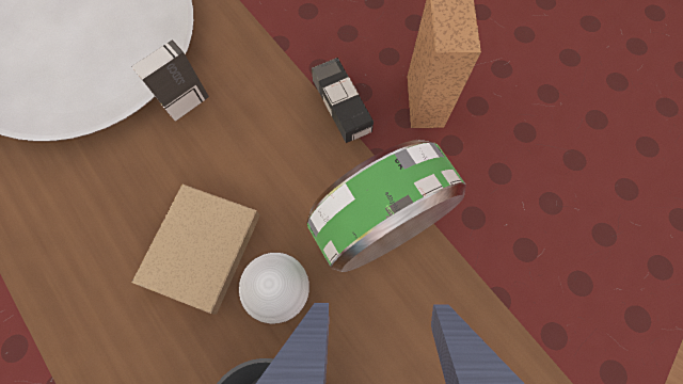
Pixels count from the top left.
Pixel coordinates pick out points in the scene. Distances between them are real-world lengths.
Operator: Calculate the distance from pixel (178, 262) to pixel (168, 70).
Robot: Approximately 0.118 meters
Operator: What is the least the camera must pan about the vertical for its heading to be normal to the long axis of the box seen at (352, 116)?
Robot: Approximately 65°
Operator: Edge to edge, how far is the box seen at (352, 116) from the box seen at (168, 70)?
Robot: Approximately 0.076 meters
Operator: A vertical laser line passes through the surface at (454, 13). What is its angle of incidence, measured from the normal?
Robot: Approximately 0°
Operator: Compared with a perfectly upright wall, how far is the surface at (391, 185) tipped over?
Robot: Approximately 87°
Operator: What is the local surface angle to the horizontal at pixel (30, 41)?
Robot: Approximately 0°
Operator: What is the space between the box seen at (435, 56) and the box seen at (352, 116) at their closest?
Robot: Approximately 0.028 meters
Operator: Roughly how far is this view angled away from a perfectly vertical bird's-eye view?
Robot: Approximately 19°
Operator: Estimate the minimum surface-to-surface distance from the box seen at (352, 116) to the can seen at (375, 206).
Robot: Approximately 0.043 meters
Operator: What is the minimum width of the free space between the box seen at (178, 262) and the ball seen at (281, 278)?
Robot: Approximately 0.012 meters
